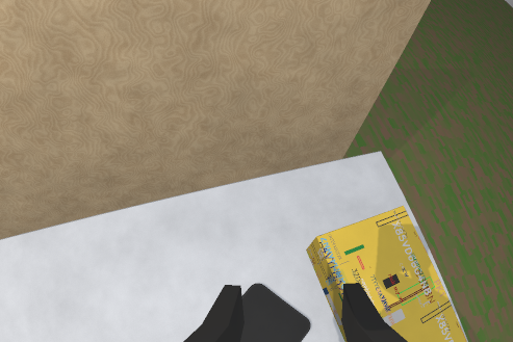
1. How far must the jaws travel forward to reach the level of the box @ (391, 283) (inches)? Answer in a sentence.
In the pointing direction, the distance still to close between the jaws and the box @ (391, 283) is 7.2 in.
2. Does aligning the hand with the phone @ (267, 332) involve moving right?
No.
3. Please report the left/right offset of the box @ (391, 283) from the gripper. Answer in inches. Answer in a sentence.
Measured left/right from the fingertips, the box @ (391, 283) sits 4.0 in to the right.
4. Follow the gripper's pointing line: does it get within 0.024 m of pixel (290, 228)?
No.
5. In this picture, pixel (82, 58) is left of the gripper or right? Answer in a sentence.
From the hand's current position, pixel (82, 58) is to the left.
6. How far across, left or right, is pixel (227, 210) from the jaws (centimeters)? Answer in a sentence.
The left/right displacement of pixel (227, 210) relative to the tool tip is 7.4 cm to the left.
